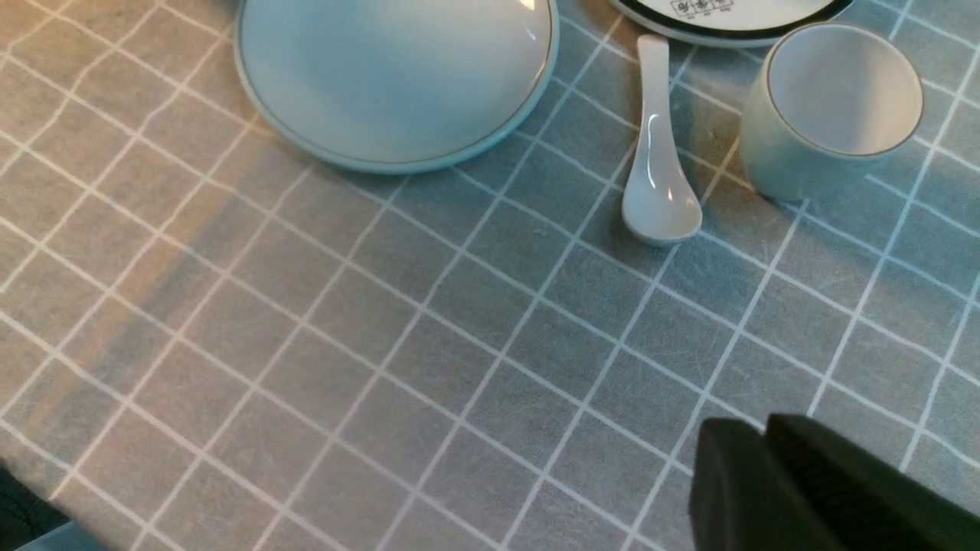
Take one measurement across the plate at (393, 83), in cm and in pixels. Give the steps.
Actual size ≈ 16.3 cm
Opposite edges: (244, 86), (544, 86)
Apparent size = 544 - 244 = 300 px
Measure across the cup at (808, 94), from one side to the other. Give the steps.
Actual size ≈ 7.2 cm
Opposite edges: (772, 48), (869, 172)
Apparent size = √((869 - 772)² + (172 - 48)²) = 157 px
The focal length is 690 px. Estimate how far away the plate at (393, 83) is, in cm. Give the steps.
Depth = focal length × actual size / apparent size = 690 × 16.3 / 300 = 37.5 cm
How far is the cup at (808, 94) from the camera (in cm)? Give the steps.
Depth = focal length × actual size / apparent size = 690 × 7.2 / 157 = 31.6 cm
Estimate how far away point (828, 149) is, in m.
0.309
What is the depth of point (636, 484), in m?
0.336
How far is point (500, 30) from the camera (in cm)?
40.2
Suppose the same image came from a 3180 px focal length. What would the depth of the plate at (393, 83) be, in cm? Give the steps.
Depth = focal length × actual size / apparent size = 3180 × 16.3 / 300 = 172.8 cm
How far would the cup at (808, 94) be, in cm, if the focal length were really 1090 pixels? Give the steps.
Depth = focal length × actual size / apparent size = 1090 × 7.2 / 157 = 50.0 cm
